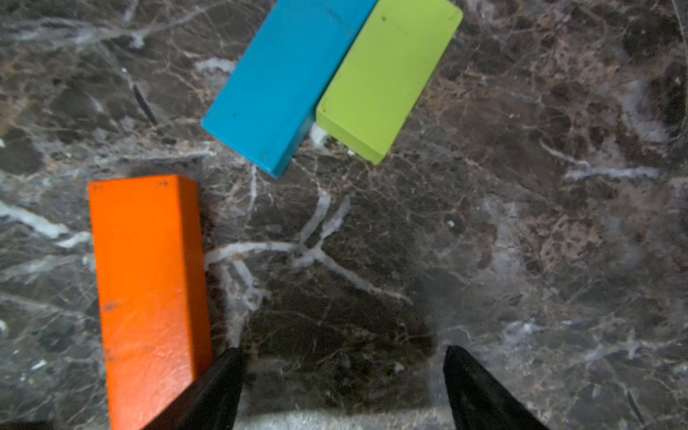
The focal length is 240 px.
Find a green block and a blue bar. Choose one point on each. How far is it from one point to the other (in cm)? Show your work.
Green block: pixel (373, 91), depth ~ 8.9 cm
Blue bar: pixel (261, 114), depth ~ 8.5 cm
Offset across the image ~ 4.1 cm
Depth offset = 8.9 - 8.5 = 0.4 cm
Distance = sqrt(offset across the image**2 + depth offset**2) = sqrt(4.1**2 + 0.4**2) = 4.1 cm
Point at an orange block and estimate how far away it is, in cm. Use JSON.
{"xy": [144, 211], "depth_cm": 8.3}
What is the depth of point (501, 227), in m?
0.108
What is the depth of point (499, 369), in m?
0.108
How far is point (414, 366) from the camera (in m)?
0.105
